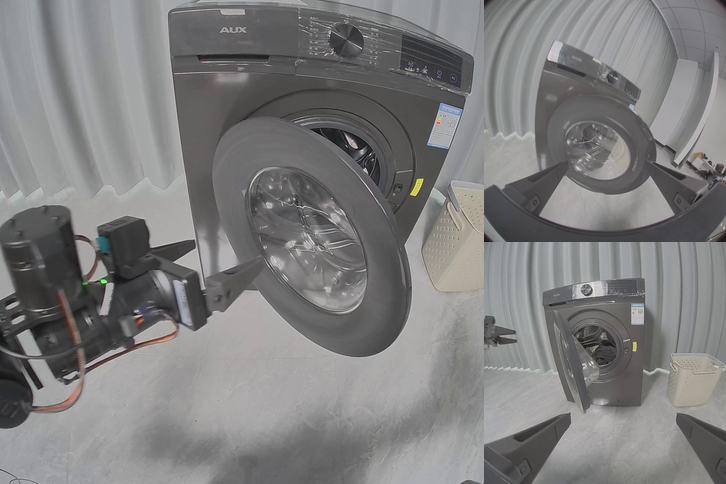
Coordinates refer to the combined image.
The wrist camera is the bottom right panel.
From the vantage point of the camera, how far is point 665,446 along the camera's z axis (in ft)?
1.623

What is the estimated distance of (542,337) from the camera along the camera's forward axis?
130.5cm

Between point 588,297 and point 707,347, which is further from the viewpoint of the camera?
point 707,347

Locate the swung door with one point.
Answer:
(572, 361)

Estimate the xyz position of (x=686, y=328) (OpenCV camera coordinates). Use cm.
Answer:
(83.8, -36.0, 96.4)

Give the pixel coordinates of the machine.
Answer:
(598,343)

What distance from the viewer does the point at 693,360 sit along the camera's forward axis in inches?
30.29

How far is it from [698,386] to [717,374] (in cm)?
16.1

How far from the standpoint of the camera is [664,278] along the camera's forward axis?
812mm

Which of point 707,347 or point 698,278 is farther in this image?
point 707,347

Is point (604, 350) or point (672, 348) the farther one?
point (672, 348)

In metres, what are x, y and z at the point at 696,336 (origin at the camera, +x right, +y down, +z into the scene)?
(0.990, -0.278, 0.971)

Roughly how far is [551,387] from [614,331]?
3.088ft

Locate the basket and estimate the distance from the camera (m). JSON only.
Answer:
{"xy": [692, 377], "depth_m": 0.594}

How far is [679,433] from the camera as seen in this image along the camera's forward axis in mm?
539

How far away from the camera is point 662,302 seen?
3.060ft

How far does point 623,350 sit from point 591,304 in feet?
0.985

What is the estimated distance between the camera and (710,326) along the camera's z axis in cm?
88.5

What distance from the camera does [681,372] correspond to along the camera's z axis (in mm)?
609

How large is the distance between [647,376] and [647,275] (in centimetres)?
103.0
